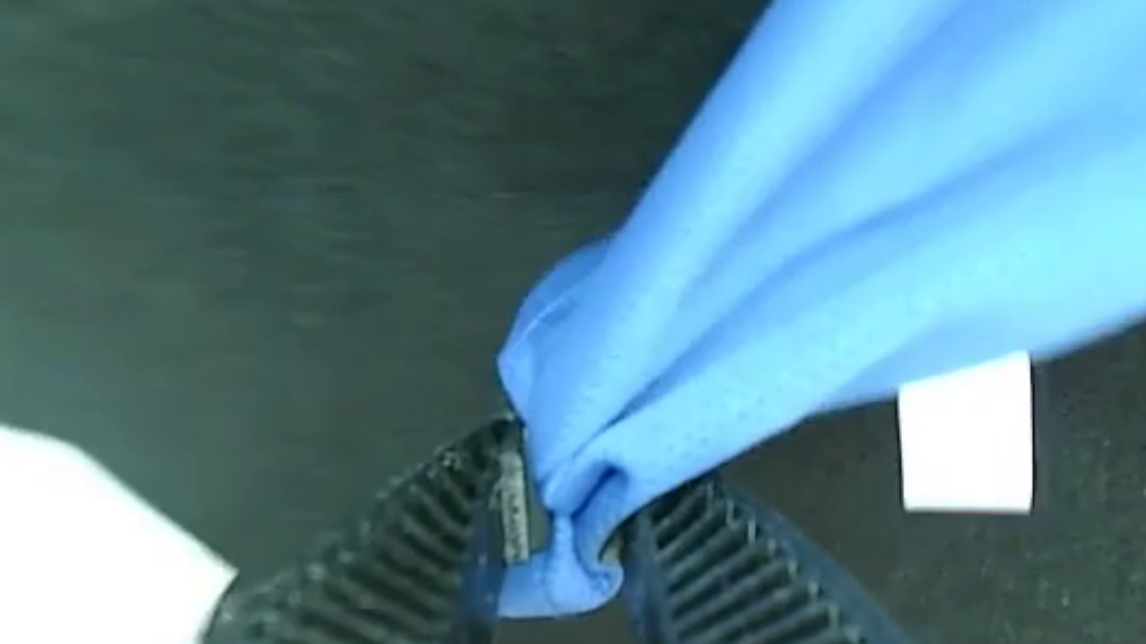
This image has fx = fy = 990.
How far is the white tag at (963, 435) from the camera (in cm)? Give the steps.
Actual size: about 2.2 cm
Opposite edges: (900, 437), (1033, 434)
Size in the image = sqrt((1033 - 900)^2 + (437 - 434)^2) = 133 px
Distance = focal length * actual size / size in the image = 990 * 2.2 / 133 = 16.4 cm
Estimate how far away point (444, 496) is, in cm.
10.8
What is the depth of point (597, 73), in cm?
14.6
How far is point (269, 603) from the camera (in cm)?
8.9
